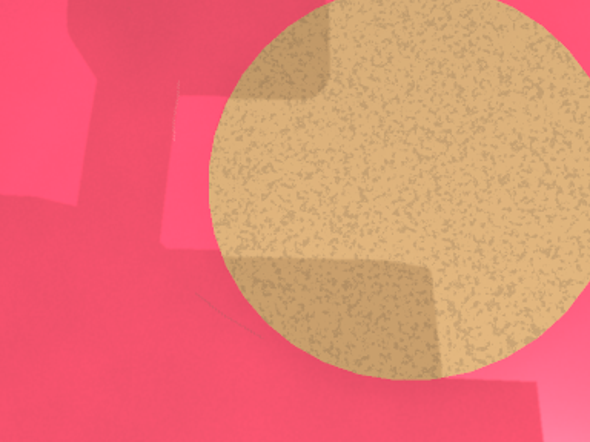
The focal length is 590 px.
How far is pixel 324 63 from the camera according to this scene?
133 mm

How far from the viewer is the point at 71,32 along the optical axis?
153 millimetres

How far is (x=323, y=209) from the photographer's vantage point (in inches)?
5.01

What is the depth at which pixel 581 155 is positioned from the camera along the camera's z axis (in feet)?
0.39

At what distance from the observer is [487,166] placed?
122 millimetres

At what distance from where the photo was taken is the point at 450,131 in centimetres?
12.5

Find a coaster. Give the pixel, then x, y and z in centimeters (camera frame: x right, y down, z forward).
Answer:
(412, 181), at (2.5, -0.8, 12.4)

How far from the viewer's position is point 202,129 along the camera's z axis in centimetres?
14.1

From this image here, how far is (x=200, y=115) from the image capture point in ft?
0.47
